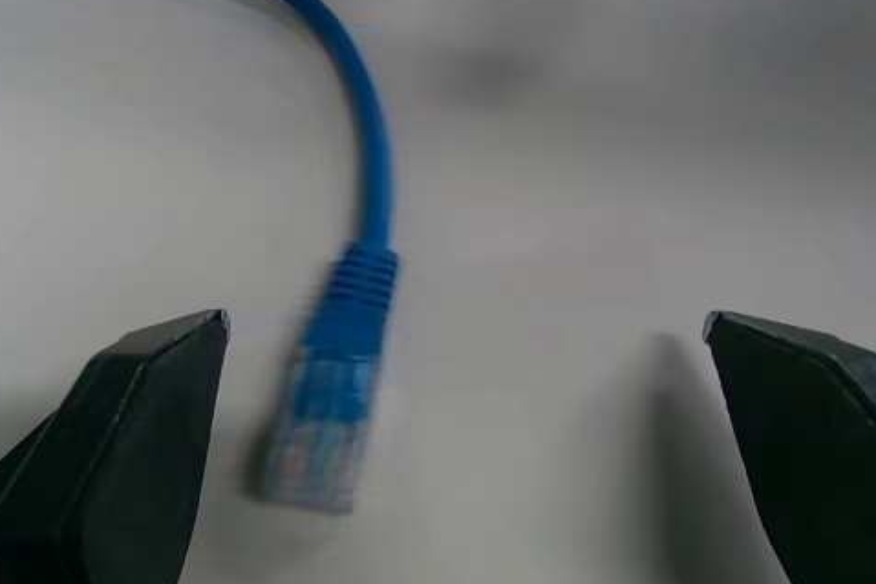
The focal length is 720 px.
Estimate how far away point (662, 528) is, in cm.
9.5
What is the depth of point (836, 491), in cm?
7.1
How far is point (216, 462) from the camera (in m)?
0.09
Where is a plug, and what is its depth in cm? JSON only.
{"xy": [315, 447], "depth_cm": 9.3}
